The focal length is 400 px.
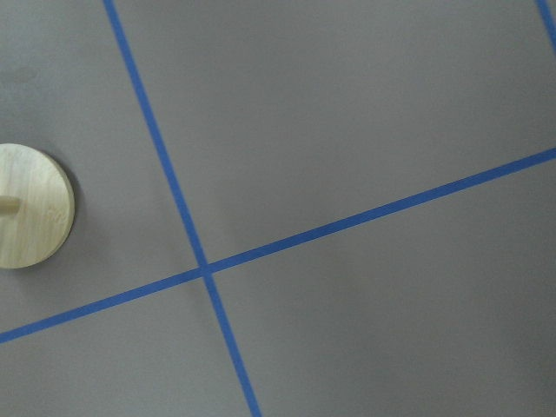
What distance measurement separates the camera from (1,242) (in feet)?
1.342

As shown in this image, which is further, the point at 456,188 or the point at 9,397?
the point at 9,397

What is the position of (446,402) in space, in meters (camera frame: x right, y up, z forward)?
(0.166, -0.190, 0.398)

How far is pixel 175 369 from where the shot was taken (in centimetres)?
41.4

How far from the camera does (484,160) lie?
0.391m

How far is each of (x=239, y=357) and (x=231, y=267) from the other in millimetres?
92

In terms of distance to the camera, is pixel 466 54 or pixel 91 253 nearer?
pixel 466 54

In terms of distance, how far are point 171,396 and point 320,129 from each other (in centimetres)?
31.1

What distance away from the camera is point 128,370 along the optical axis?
0.417m

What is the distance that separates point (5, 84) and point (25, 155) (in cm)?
8.2

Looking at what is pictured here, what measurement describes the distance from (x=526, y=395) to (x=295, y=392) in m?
0.226

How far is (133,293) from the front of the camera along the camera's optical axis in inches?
16.32

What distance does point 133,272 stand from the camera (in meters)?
0.414

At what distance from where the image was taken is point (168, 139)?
0.409 metres

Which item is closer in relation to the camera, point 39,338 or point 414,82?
point 414,82

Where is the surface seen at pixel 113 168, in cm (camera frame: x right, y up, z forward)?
(-16.9, 4.3, 41.3)

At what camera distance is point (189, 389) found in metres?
0.413

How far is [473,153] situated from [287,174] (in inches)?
7.13

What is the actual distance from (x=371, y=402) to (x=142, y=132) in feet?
1.166

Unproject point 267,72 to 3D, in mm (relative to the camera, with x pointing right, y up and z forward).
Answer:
(-11, 137, 401)

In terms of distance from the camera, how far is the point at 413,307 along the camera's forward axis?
39.8cm
